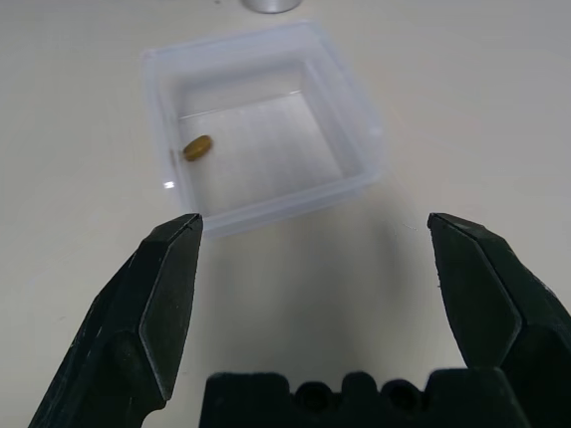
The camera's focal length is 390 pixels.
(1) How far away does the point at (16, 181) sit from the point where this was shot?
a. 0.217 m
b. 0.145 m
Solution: a
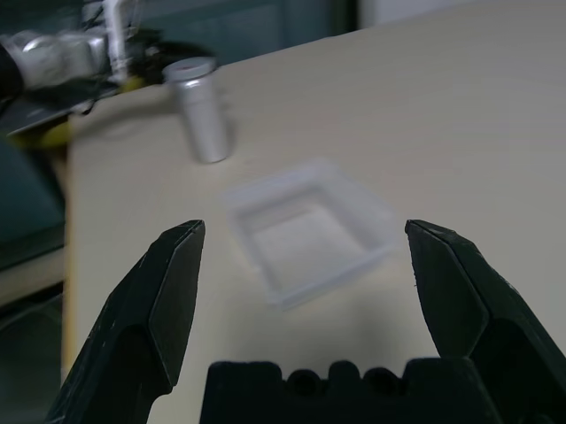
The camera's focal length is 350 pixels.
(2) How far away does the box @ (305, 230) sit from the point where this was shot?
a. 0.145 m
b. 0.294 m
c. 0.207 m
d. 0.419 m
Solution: b
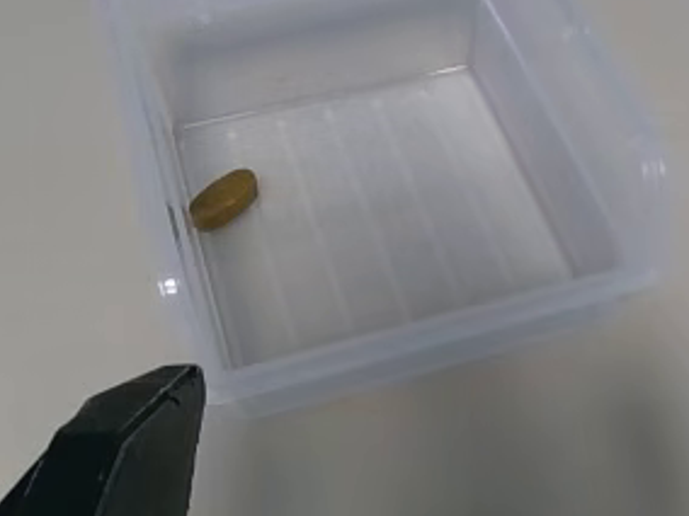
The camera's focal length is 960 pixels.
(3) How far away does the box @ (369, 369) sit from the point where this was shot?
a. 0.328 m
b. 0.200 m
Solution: b
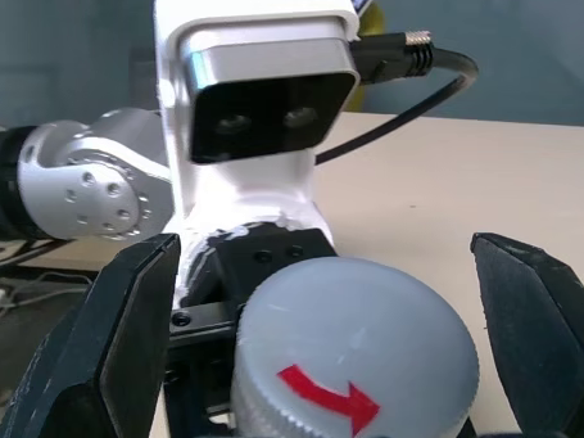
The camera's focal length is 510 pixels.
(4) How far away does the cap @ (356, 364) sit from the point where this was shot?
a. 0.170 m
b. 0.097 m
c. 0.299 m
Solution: b
